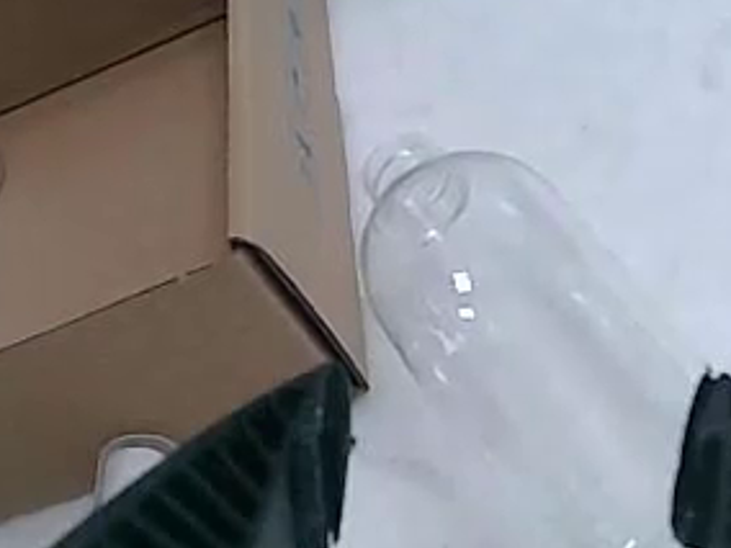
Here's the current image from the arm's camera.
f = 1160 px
What is the direct line distance between the point at 315,513 and the point at 111,405 in centimetres? Reply in plain English. I get 12.1 cm.
Camera-to-point at 111,405 range in centimetres? Reply in plain English. That's 23.8 cm.
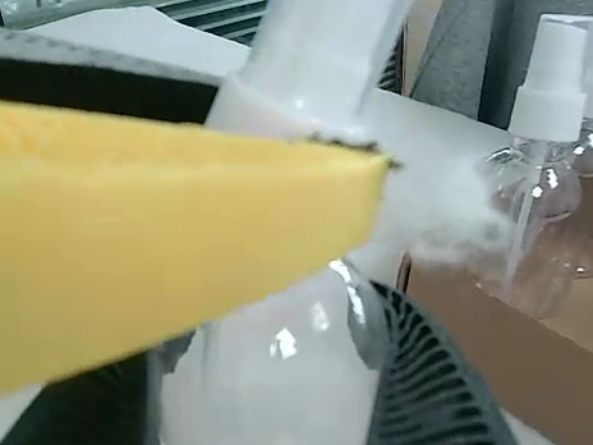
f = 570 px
What is the direct line distance between the point at 474,348 and the point at 465,412 in centimetres? Reply in plain English. I get 16.7 cm.
Camera-to-point at 532,324 range in centimetres? Reply in plain English. That's 22.5 cm.
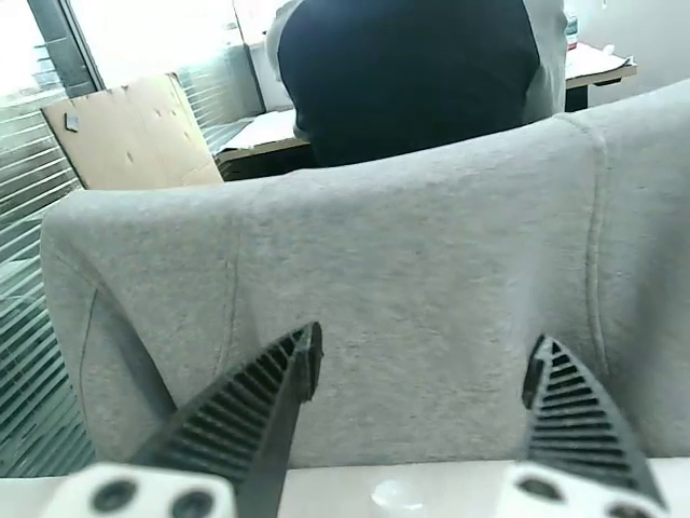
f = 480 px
What is the direct line distance between the point at 585,397 and the point at 439,464 in centimetres? Reply in plain English. I get 24.5 cm.
Camera-to-point at 418,280 range in centimetres? Reply in plain English. That's 27.6 cm.
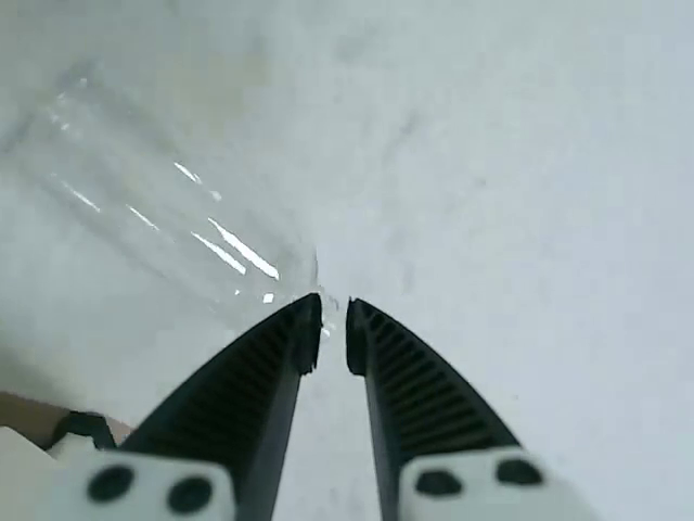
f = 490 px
What is the direct line distance between the point at 287,225 and the point at 330,179 in centimetres? Reply in plain English. I get 2.4 cm.
Camera-to-point at 395,142 range in centimetres? Reply in plain English. That's 18.3 cm.
